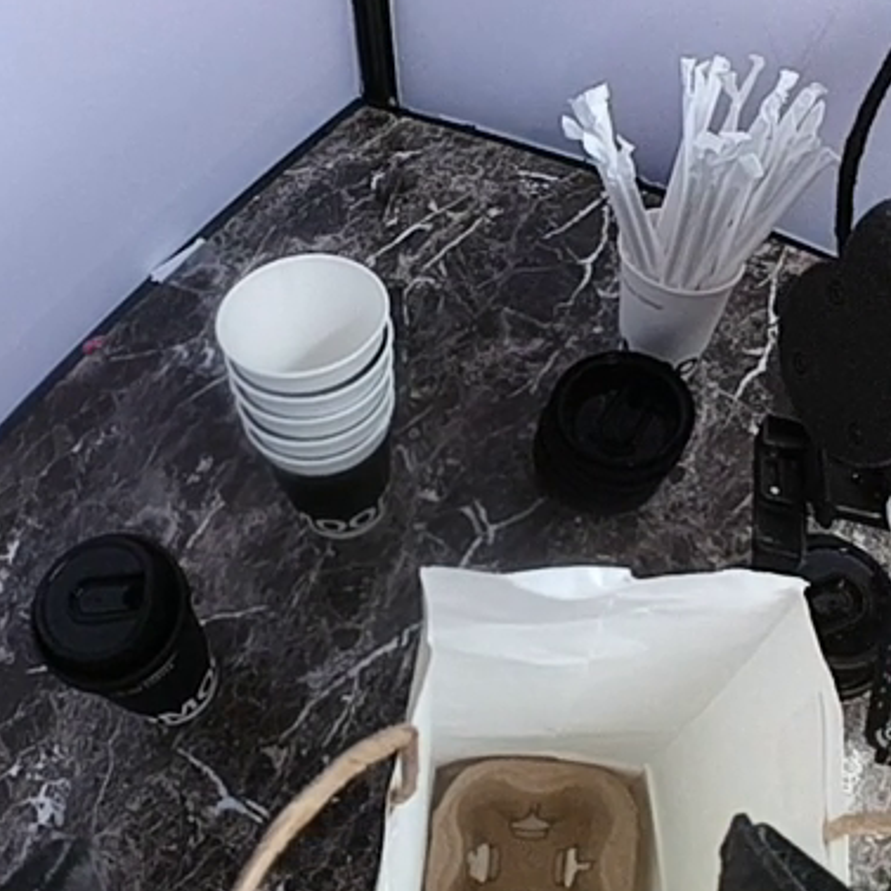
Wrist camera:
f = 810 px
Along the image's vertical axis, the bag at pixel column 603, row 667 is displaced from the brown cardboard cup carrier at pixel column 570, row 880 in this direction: up.
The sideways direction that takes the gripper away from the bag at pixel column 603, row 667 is left.
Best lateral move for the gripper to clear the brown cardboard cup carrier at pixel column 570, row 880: left.
